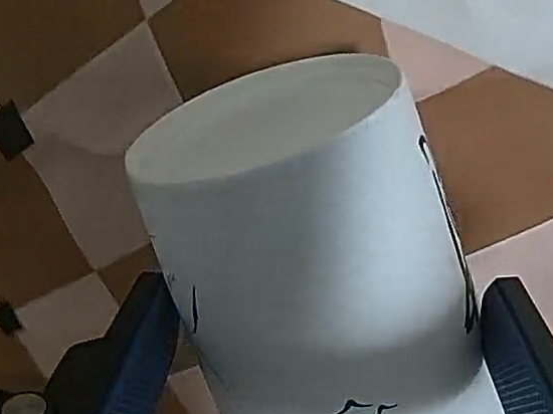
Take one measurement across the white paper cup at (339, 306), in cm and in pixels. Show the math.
Actual size ≈ 5.1 cm
Opposite edges: (200, 357), (464, 261)
Size in pixels = √((464 - 200)² + (357 - 261)²) = 281 px
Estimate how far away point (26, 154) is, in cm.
15.5
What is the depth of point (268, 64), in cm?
13.8
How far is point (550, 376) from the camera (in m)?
0.080
